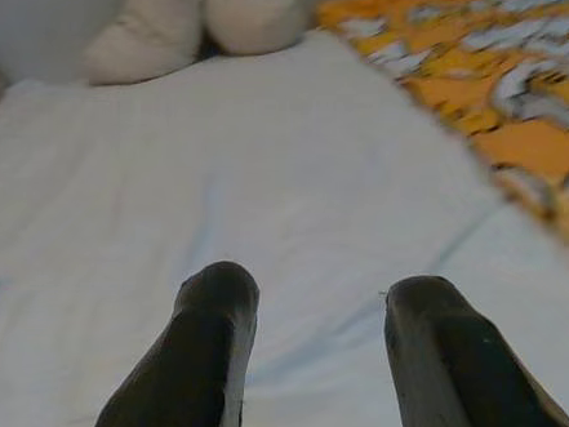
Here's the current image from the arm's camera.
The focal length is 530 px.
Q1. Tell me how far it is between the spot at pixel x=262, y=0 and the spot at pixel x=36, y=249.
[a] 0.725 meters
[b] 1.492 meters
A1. a

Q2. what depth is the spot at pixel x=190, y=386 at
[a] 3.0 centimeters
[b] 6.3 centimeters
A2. b

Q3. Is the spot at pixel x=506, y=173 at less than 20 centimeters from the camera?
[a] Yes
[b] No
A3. b

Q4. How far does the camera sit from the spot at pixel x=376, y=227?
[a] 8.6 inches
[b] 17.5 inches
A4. b

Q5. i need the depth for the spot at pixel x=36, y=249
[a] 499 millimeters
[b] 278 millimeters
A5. a

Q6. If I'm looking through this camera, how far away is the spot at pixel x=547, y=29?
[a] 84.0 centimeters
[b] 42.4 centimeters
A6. a

